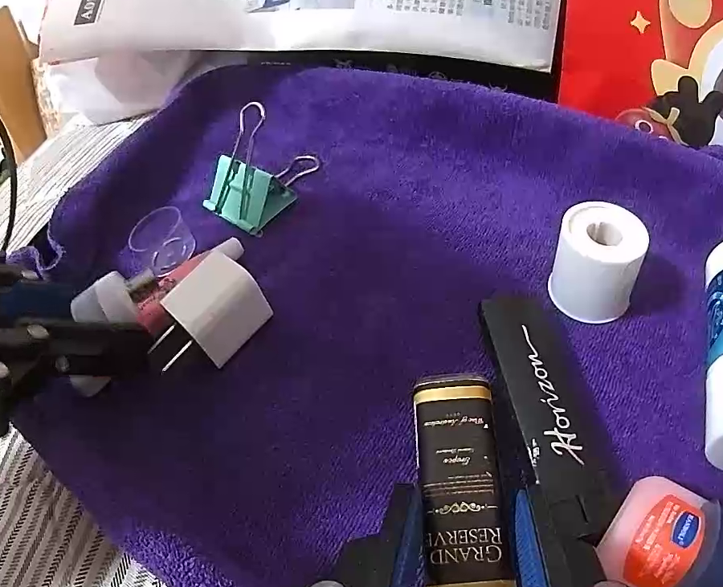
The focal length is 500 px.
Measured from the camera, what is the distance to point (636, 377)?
13.7cm

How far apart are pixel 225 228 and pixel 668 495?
7.85 inches

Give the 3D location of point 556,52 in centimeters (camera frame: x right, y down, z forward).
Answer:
(7.8, -11.0, 18.8)

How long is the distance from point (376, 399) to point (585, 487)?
0.225ft

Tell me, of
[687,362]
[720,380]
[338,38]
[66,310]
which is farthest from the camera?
[338,38]

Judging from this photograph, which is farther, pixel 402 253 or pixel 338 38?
pixel 338 38

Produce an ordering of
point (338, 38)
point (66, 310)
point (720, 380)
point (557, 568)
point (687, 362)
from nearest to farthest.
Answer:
point (557, 568)
point (720, 380)
point (687, 362)
point (66, 310)
point (338, 38)

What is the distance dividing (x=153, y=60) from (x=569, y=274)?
305 mm

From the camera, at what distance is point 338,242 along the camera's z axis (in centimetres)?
19.7

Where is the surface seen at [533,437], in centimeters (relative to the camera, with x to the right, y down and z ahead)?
(4.5, 3.8, 12.1)

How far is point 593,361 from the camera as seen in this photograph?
14.4cm

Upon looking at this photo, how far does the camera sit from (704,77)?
5.66 inches

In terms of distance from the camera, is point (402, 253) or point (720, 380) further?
point (402, 253)

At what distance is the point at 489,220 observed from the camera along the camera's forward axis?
191 millimetres

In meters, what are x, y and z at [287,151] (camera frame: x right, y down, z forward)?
(-0.040, -0.073, 0.245)

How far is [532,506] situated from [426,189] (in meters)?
0.146

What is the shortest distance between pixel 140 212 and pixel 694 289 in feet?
0.835

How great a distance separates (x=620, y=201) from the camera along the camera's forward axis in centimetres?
17.7

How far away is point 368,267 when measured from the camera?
18.6 centimetres

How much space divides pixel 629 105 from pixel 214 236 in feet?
0.612

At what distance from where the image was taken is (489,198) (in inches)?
7.80

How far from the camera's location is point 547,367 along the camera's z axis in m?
0.134

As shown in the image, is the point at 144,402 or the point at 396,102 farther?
the point at 396,102
